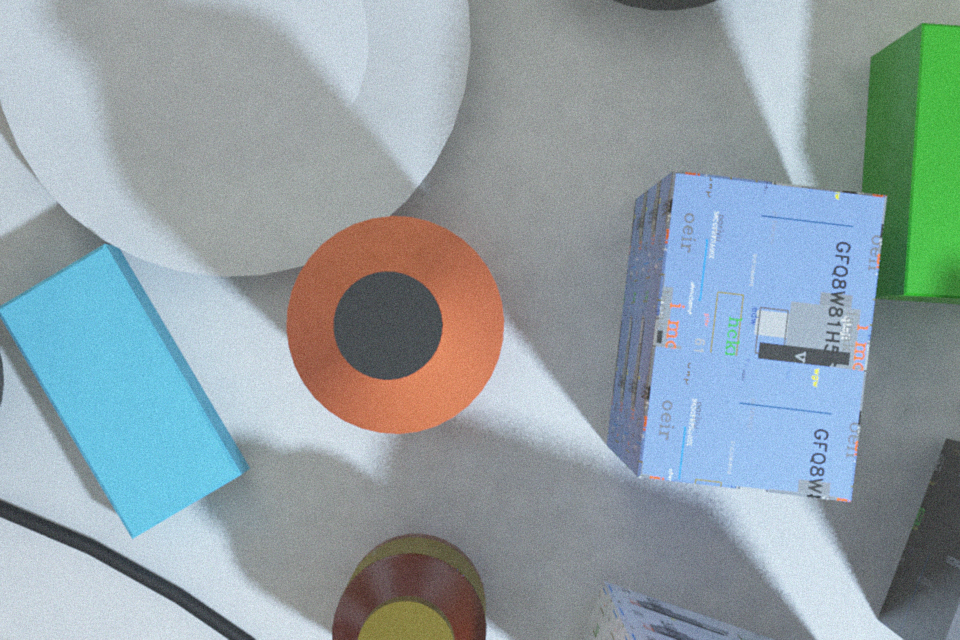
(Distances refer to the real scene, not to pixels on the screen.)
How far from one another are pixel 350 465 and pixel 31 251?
0.450 feet

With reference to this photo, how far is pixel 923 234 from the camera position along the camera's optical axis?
27.32 inches

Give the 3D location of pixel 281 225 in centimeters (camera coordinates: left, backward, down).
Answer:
(7.0, -77.3, -3.3)

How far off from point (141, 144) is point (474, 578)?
7.63 inches

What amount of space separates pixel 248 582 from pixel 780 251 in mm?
256

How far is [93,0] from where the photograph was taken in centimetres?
78.0

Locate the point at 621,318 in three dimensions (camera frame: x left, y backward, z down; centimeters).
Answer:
(-5.0, -78.6, -0.1)

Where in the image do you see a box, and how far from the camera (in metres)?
[746,334], 0.631 metres

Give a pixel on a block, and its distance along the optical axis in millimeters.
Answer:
(123,389), 755 millimeters

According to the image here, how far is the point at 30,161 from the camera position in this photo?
76.8 cm

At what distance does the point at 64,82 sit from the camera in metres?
0.776

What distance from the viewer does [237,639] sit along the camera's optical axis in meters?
0.782

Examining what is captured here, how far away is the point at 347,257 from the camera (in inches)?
25.44

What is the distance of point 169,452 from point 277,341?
0.060m

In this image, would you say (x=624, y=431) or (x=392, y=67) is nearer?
(x=624, y=431)

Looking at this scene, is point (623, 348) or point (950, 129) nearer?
point (950, 129)

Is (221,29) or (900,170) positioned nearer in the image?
(900,170)

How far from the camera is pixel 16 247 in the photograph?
2.582ft

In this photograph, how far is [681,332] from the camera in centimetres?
63.1
